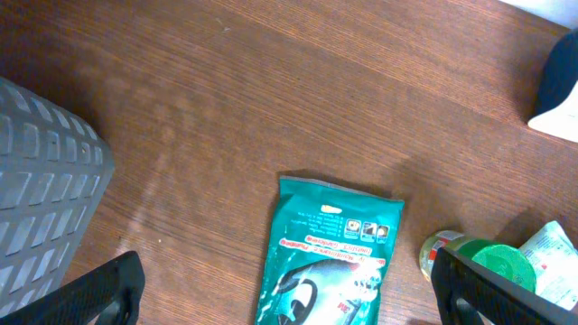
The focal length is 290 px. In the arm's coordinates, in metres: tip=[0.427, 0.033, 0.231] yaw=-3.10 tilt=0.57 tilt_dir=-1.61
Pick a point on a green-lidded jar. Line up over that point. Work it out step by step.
Green-lidded jar: at (500, 257)
Where the gripper would land: (278, 216)
Error right in the picture ≈ 0.196 m
Error up in the picture ≈ -0.031 m
Picture right, in the arm's axes = (cos(yaw), sin(yaw)) = (cos(-3.10), sin(-3.10)) = (-0.999, -0.042)
Picture up, in the arm's axes = (-sin(yaw), cos(yaw)) = (0.042, -0.999)
Move = error right × picture right + error up × picture up = 0.196 × (-0.999, -0.042) + (-0.031) × (0.042, -0.999) = (-0.197, 0.023) m
New position = tip + move = (0.427, 0.033) + (-0.197, 0.023) = (0.230, 0.056) m
Distance to move = √((-0.197)² + 0.023²) = 0.198 m
Already lined up (within 0.02 m)? 0.198 ≥ 0.02, so no
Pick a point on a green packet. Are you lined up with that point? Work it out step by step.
Green packet: at (336, 222)
Where the gripper would land: (278, 216)
Error right in the picture ≈ 0.061 m
Error up in the picture ≈ -0.006 m
Picture right, in the arm's axes = (cos(yaw), sin(yaw)) = (cos(-3.10), sin(-3.10)) = (-0.999, -0.042)
Picture up, in the arm's axes = (-sin(yaw), cos(yaw)) = (0.042, -0.999)
Move = error right × picture right + error up × picture up = 0.061 × (-0.999, -0.042) + (-0.006) × (0.042, -0.999) = (-0.061, 0.003) m
New position = tip + move = (0.427, 0.033) + (-0.061, 0.003) = (0.366, 0.036) m
Distance to move = √((-0.061)² + 0.003²) = 0.061 m
Lined up (within 0.02 m)? 0.061 ≥ 0.02, so no
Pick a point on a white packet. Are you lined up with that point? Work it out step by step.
White packet: at (551, 253)
Where the gripper would land: (278, 216)
Error right in the picture ≈ 0.298 m
Error up in the picture ≈ -0.038 m
Picture right, in the arm's axes = (cos(yaw), sin(yaw)) = (cos(-3.10), sin(-3.10)) = (-0.999, -0.042)
Picture up, in the arm's axes = (-sin(yaw), cos(yaw)) = (0.042, -0.999)
Move = error right × picture right + error up × picture up = 0.298 × (-0.999, -0.042) + (-0.038) × (0.042, -0.999) = (-0.299, 0.025) m
New position = tip + move = (0.427, 0.033) + (-0.299, 0.025) = (0.128, 0.058) m
Distance to move = √((-0.299)² + 0.025²) = 0.300 m
Lined up (within 0.02 m)? 0.300 ≥ 0.02, so no
